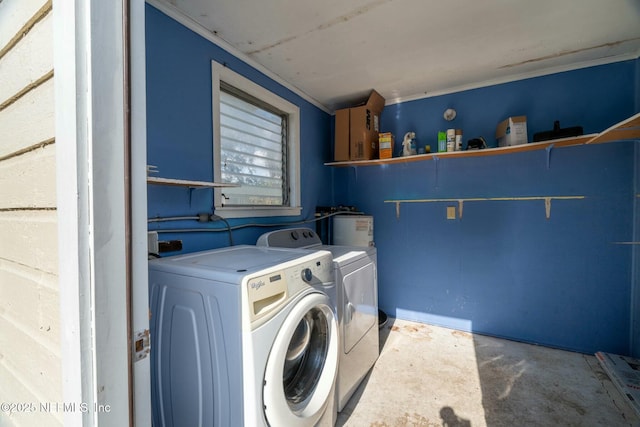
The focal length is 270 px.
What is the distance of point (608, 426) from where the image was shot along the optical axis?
61.4 inches

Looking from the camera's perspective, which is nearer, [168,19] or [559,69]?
[168,19]

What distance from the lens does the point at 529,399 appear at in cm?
180

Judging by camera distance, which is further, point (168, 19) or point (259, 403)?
point (168, 19)

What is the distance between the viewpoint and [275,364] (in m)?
1.00

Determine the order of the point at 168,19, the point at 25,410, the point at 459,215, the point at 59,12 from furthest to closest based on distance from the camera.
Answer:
1. the point at 459,215
2. the point at 168,19
3. the point at 25,410
4. the point at 59,12

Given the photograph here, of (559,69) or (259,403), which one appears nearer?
(259,403)

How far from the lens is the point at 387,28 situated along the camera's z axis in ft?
5.83

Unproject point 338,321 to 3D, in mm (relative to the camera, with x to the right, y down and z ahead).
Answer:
(105, 615, 1545)

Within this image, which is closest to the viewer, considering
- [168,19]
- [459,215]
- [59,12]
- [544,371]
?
[59,12]

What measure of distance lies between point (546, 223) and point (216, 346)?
110 inches

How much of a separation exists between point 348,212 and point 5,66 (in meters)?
2.59

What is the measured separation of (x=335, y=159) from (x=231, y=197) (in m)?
1.29

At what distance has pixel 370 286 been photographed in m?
2.02

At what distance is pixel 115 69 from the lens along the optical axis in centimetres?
57

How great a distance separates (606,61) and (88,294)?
352 centimetres

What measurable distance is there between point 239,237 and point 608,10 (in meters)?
2.80

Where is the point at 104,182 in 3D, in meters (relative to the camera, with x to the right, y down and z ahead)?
(-0.45, -0.06, 0.56)

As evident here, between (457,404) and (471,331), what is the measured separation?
1.12 m

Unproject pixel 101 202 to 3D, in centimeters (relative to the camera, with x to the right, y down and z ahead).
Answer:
(-45, -2, 56)

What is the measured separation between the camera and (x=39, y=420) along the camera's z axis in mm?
739

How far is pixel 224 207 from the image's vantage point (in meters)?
1.95

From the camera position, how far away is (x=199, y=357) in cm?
105
